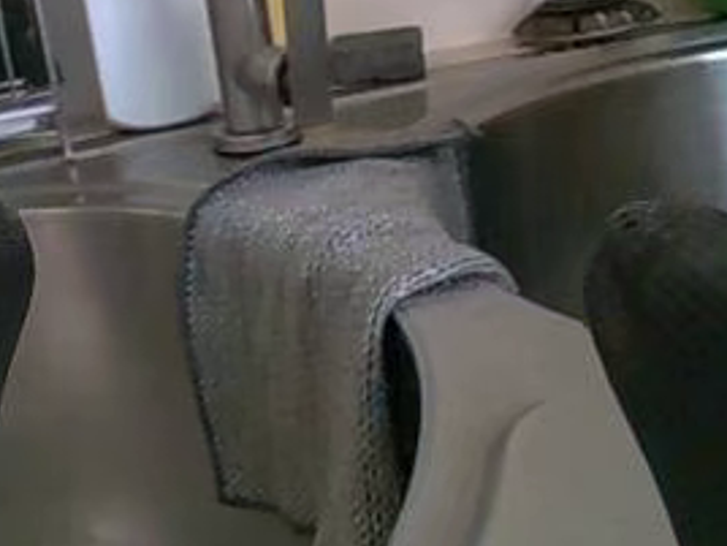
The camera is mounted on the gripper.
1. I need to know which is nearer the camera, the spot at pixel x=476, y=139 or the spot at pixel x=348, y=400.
The spot at pixel x=348, y=400.
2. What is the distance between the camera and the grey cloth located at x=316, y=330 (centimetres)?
33.5 cm.
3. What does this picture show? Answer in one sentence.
A grey cloth hangs over the metal between two sink basins, with a smooth grey object in front of it.
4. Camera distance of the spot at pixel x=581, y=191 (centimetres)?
51.8 cm.
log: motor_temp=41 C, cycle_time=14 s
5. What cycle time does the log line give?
14 s
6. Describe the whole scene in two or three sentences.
A textured grey cloth is draped over the edge of a metal sink, near the base of a tap. A white rounded object stands behind the sink on the left, and a smooth grey object is in the foreground. Dark, rounded shapes that look like gripper fingers show at the left and right edges.
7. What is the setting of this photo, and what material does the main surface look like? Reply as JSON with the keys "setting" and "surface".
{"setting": "sink area", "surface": "shiny metal"}
